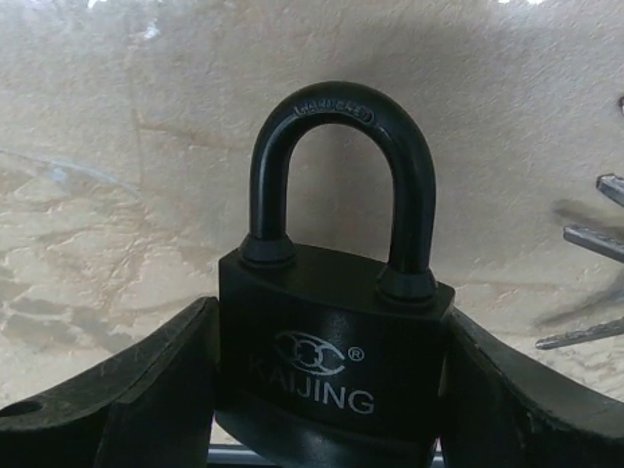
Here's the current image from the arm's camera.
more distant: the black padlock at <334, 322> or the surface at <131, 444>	black padlock at <334, 322>
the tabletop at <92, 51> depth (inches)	4.9
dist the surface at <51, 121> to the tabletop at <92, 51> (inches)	1.0
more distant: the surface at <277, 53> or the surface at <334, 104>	surface at <277, 53>
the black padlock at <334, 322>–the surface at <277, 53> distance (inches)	2.4
